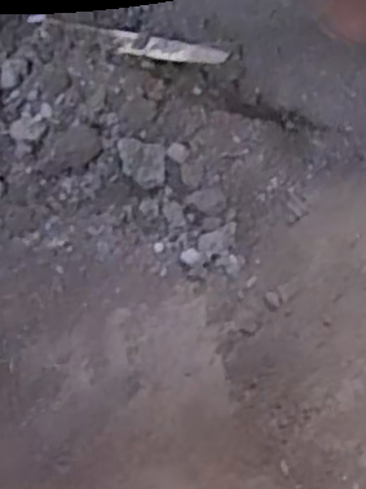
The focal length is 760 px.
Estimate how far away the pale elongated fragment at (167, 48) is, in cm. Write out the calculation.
Opposite edges: (119, 39), (226, 60)
Real size ~ 8.1 cm
Size in the image = sqrt((226 - 119)**2 + (60 - 39)**2) = 109 px
Depth = focal length * real size / size in the image = 760 * 8.1 / 109 = 56.5 cm
